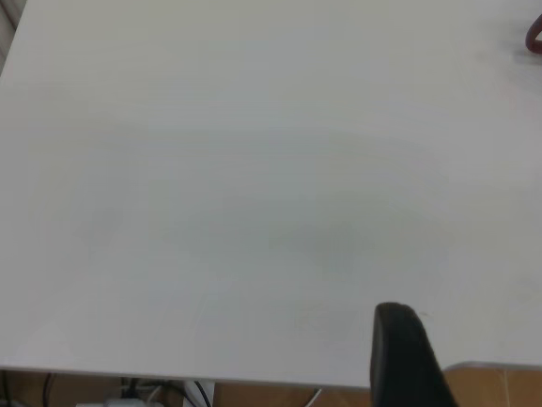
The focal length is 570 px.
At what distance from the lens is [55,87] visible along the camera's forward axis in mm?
575

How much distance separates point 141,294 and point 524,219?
0.335m

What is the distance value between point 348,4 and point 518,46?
17.7 centimetres

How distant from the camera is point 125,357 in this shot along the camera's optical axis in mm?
457

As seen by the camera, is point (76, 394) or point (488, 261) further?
point (76, 394)

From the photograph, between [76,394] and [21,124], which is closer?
[21,124]

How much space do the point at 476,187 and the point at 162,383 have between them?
839mm

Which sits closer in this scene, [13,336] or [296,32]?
[13,336]

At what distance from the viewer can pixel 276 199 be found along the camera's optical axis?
517 mm

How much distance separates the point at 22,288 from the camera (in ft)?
1.589

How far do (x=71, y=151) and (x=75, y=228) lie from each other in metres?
0.080

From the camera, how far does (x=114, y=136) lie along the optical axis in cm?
54.9

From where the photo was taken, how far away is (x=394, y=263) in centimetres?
48.8

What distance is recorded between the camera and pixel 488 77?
1.875 ft

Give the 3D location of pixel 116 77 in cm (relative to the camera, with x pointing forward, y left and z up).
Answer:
(58.0, 15.3, 12.6)

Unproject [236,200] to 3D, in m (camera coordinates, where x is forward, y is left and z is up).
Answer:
(0.517, 0.031, 0.003)

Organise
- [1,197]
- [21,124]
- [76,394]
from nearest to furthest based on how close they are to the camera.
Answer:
[1,197] → [21,124] → [76,394]

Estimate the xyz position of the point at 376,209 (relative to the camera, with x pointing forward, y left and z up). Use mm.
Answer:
(511, -94, -5)

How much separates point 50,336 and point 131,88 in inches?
9.77

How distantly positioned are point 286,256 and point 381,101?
185mm

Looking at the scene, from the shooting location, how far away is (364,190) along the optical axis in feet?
1.703

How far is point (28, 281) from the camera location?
1.597 ft

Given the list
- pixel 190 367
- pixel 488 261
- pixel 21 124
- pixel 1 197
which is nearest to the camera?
pixel 190 367
